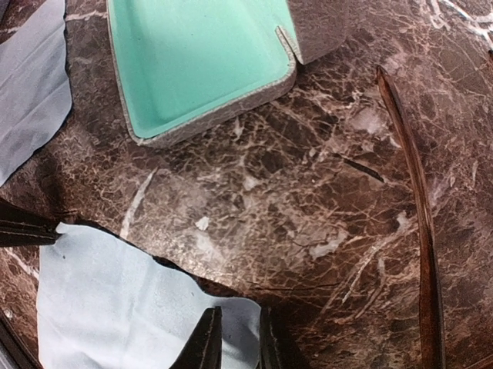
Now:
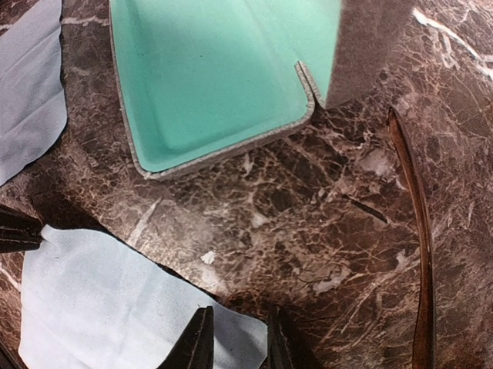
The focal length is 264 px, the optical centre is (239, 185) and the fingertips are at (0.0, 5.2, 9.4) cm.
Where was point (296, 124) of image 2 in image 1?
[278, 82]
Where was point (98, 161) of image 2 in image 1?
[100, 139]
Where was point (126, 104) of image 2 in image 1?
[122, 81]
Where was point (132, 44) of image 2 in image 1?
[128, 30]
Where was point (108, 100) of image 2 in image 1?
[109, 83]
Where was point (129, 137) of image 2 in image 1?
[124, 109]
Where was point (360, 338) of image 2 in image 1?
[363, 309]
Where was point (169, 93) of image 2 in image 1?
[163, 69]
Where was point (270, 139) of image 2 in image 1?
[256, 101]
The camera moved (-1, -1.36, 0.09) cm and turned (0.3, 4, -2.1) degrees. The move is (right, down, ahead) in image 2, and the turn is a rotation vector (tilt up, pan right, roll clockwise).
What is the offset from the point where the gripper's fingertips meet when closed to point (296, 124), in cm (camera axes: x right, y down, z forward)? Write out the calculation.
Same point in image 1: (278, 82)
Lens distortion: too large to triangulate
Depth by eye ≈ 8.2 cm
Right of the camera = (x − centre x) × depth / focal length = (296 − 239) × 8.2 / 264 = 1.8 cm
Down from the camera = (y − centre y) × depth / focal length = (124 − 185) × 8.2 / 264 = -1.9 cm
Offset = (right, down, depth) − fingertips = (1.8, -1.9, 8.2) − (0.0, 5.2, 9.4) = (1.8, -7.1, -1.2) cm
Is that point where the fingertips would close? no
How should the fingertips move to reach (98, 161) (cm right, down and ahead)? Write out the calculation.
Same point in image 1: (100, 139)
Lens distortion: too large to triangulate
Depth by eye ≈ 11.1 cm
Right of the camera ≈ -6.5 cm
Down from the camera ≈ -1.1 cm
Offset = (right, down, depth) − fingertips = (-6.5, -1.1, 11.1) − (0.0, 5.2, 9.4) = (-6.5, -6.3, 1.7) cm
Is that point where the fingertips would close? no
